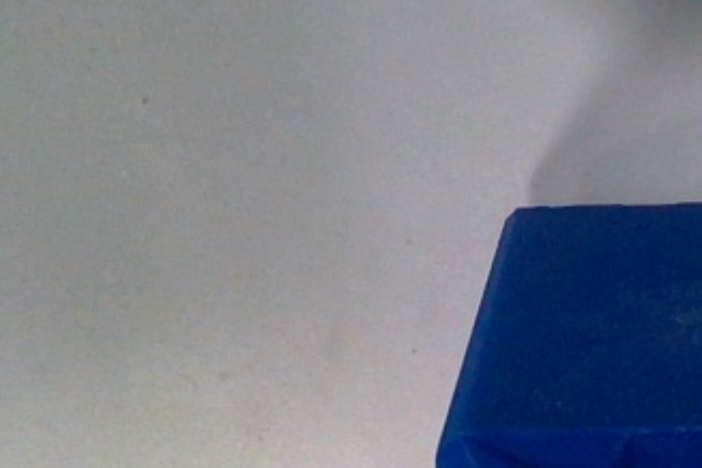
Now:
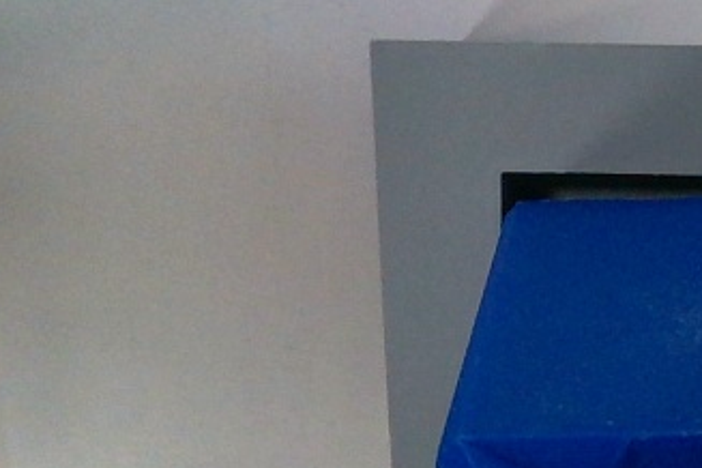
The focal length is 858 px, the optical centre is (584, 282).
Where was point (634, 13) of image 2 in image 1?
out of view
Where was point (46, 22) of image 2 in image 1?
out of view
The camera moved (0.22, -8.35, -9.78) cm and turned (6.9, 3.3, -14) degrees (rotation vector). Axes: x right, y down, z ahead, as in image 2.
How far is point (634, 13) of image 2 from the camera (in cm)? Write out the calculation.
Same point in image 1: out of view, so can't triangulate
Depth ~ 20.8 cm
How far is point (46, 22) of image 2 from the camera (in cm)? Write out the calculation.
Same point in image 1: out of view, so can't triangulate
Depth ~ 20.8 cm
